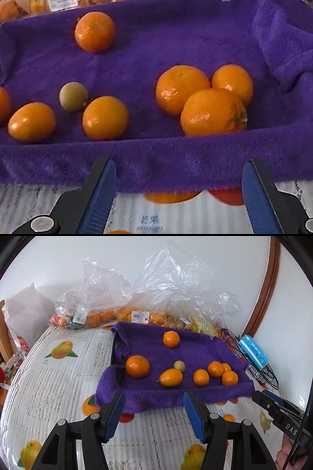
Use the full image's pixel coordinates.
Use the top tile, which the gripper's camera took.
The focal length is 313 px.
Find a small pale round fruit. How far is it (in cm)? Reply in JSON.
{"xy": [72, 96], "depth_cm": 25.4}
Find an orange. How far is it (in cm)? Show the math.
Pixel: (105, 117)
Edge pixels: (81, 118), (128, 118)
Size in the image = 128 - 81 = 47 px
Real size ~ 3.5 cm
Distance from the camera = focal length * real size / size in the image = 313 * 3.5 / 47 = 23.3 cm
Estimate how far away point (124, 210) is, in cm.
19.5
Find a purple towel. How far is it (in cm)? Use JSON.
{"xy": [274, 141], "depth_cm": 17.9}
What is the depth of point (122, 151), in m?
0.187
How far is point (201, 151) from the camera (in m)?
0.185
